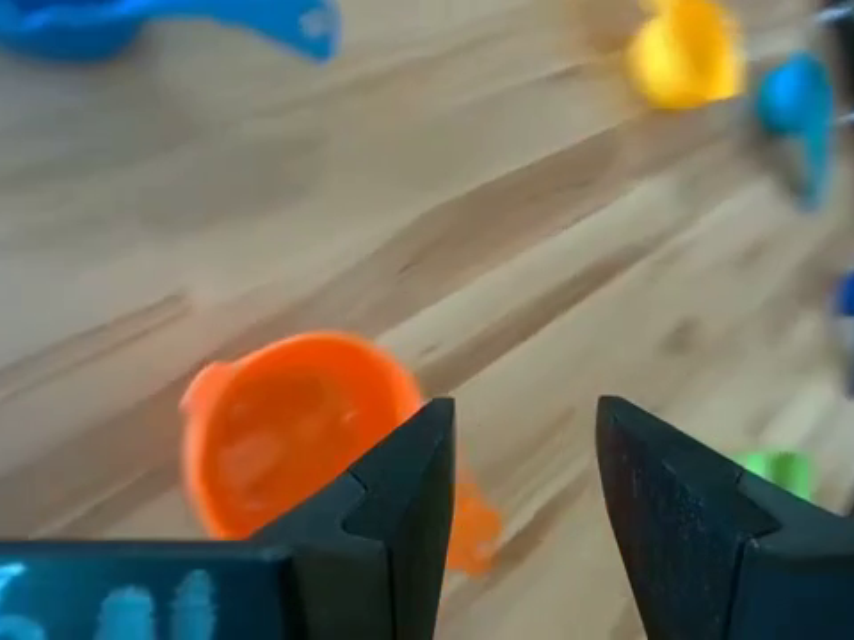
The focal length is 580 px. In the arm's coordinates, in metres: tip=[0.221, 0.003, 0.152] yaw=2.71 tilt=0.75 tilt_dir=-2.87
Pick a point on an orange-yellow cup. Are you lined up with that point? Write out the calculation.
Orange-yellow cup: at (289, 409)
Spot straight below the gripper: (282, 403)
Offset right in the image ≈ 0.003 m
Offset up in the image ≈ -0.003 m
Image right, in the arm's axes = (cos(yaw), sin(yaw)) = (cos(2.71), sin(2.71)) = (-0.908, 0.418)
Image up, in the arm's axes = (-sin(yaw), cos(yaw)) = (-0.418, -0.908)
Move = offset right × image right + offset up × image up = 0.003 × (-0.908, 0.418) + (-0.003) × (-0.418, -0.908) = (-0.001, 0.004) m
New position = tip + move = (0.221, 0.003) + (-0.001, 0.004) = (0.220, 0.007) m
Length of the move = √((-0.001)² + 0.004²) = 0.004 m
Lined up (within 0.02 m)? 0.004 < 0.02, so yes
